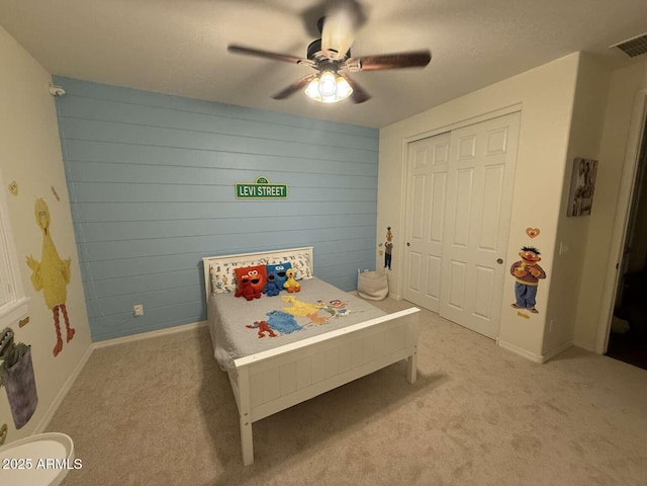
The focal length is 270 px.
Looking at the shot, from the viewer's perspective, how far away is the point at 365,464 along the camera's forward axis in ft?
5.10

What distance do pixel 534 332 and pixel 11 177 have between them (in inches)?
169

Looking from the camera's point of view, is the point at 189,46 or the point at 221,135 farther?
the point at 221,135

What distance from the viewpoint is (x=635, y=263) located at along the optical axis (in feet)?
10.5

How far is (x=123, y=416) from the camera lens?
191 cm

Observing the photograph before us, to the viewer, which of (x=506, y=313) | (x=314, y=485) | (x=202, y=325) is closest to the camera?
(x=314, y=485)

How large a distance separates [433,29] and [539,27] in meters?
0.71

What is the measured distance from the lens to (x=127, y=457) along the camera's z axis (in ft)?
5.26

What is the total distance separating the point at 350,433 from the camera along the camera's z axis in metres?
1.76

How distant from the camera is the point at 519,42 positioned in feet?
6.38

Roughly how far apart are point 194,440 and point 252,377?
2.26 feet

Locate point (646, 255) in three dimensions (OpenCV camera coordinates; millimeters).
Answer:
(3836, 150, 3154)

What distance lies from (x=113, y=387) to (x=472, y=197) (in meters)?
3.90

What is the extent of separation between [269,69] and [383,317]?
230 centimetres

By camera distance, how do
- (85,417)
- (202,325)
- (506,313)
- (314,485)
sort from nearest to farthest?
(314,485) → (85,417) → (506,313) → (202,325)

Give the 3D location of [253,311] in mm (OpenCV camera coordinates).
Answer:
(-652, 633, 2465)

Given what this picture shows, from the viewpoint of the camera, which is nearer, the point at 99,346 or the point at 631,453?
the point at 631,453

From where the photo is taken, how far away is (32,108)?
6.73 ft

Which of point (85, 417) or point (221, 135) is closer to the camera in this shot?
point (85, 417)

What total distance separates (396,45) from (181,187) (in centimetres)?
249

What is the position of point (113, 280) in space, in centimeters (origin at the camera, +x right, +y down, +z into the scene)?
(-218, 39, 276)

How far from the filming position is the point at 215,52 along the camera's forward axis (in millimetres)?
2049

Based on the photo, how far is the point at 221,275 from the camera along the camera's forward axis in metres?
3.03
